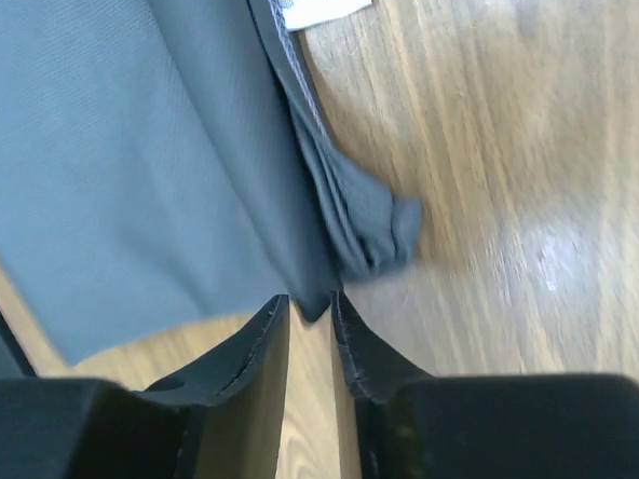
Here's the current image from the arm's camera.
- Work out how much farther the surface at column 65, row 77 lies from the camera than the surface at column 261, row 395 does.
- 3.6 inches
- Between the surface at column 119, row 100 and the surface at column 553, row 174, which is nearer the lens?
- the surface at column 553, row 174
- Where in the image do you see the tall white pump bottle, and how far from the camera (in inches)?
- no tall white pump bottle in this image
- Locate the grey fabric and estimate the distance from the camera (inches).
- column 137, row 168, 7.0 inches
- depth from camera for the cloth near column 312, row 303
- 6.3 inches
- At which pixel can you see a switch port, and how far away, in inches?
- switch port not found
